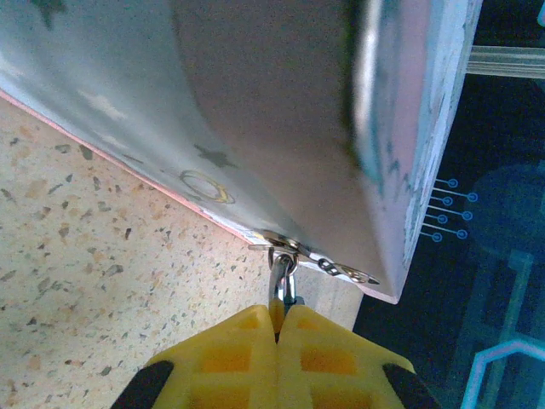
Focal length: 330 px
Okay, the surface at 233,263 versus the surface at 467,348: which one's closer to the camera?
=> surface at 233,263
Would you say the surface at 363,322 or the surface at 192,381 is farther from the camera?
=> surface at 363,322
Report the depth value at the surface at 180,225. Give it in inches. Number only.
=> 4.9
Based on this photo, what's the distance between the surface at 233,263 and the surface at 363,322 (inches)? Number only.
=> 21.9
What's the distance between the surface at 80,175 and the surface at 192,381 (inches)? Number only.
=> 2.3
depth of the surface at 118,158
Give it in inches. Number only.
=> 3.5
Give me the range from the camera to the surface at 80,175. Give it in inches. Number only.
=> 3.4
